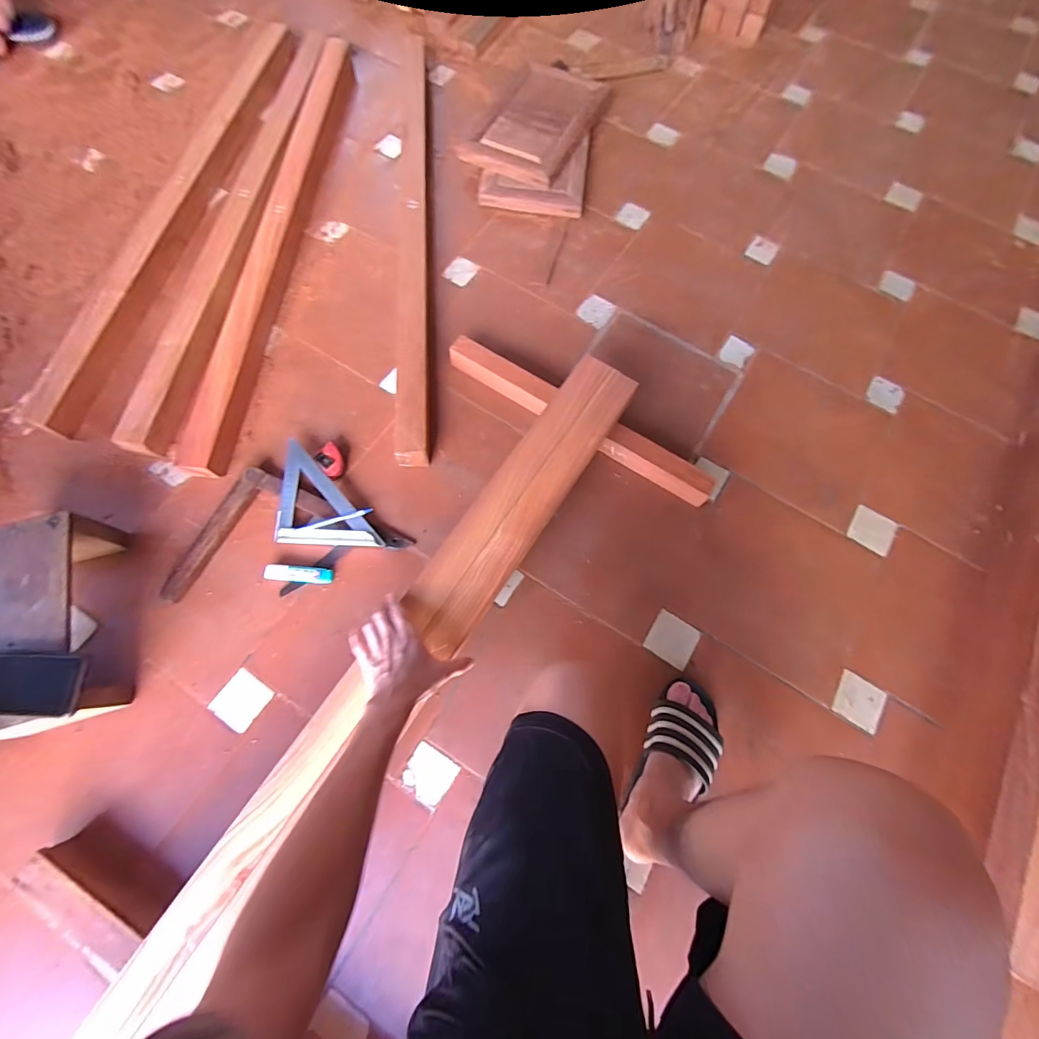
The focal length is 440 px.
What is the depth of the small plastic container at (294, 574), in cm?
73.8
